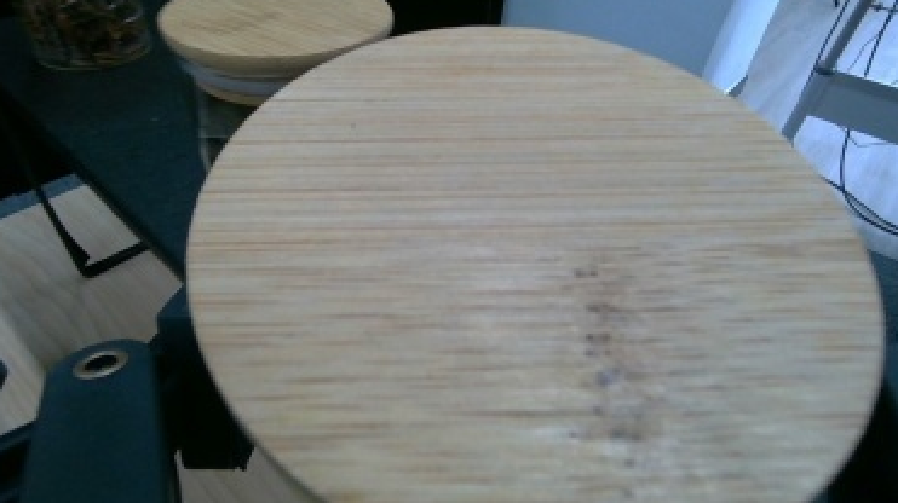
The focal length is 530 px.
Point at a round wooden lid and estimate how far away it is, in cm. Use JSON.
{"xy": [533, 286], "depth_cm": 6.5}
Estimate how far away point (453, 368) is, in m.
0.059
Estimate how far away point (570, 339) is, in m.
0.061
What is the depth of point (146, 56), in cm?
32.0
